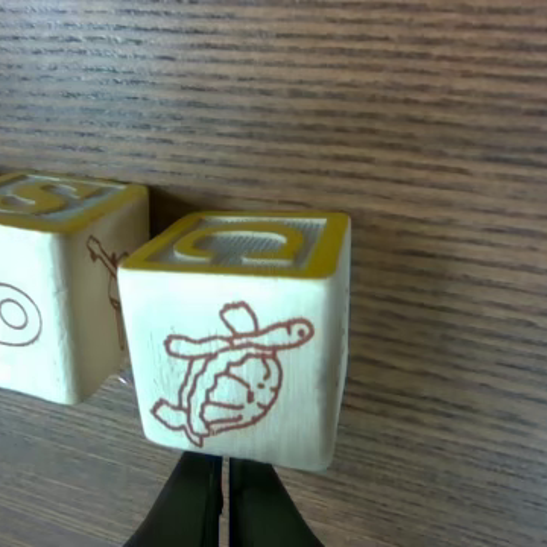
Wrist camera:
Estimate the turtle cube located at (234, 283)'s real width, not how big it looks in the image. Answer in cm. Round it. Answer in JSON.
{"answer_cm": 3}

